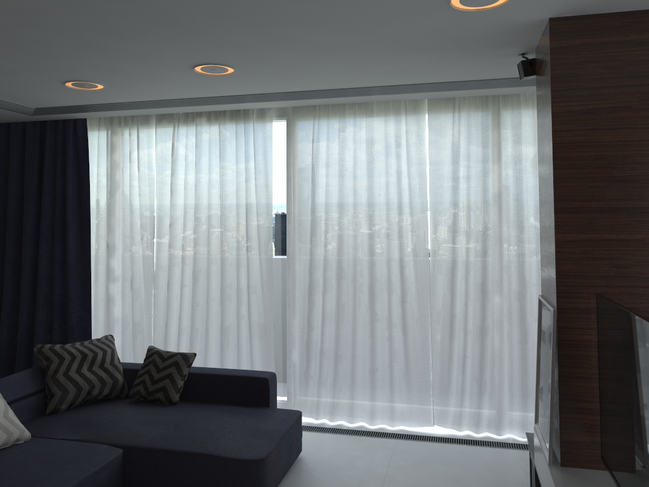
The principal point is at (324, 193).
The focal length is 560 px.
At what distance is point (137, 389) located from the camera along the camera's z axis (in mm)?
4005

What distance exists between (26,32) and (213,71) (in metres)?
1.07

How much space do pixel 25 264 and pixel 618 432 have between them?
4895mm

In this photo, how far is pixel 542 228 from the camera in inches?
115

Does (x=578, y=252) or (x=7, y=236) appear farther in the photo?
(x=7, y=236)

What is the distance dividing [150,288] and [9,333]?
147cm

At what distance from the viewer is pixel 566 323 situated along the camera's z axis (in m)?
2.53

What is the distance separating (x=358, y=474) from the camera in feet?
11.7

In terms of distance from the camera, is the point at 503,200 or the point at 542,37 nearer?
the point at 542,37

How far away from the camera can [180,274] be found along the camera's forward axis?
16.2ft

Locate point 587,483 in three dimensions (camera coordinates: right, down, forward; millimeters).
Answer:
(1107, 1218, 2353)

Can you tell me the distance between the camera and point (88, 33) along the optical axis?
9.18 feet

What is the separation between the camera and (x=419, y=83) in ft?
12.6

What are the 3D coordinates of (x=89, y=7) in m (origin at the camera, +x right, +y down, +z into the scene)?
(-1.03, -0.81, 2.45)

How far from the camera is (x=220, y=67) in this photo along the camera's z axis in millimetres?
3404

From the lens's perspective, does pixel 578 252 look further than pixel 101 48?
No

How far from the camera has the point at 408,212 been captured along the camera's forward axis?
14.5 feet

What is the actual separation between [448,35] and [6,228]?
4527mm

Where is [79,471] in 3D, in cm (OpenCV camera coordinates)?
(-129, 147, 296)

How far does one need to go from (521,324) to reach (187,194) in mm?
2927

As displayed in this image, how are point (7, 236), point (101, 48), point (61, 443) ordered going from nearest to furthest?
1. point (101, 48)
2. point (61, 443)
3. point (7, 236)

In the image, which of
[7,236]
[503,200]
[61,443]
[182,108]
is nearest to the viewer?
[61,443]

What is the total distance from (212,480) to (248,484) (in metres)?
0.21
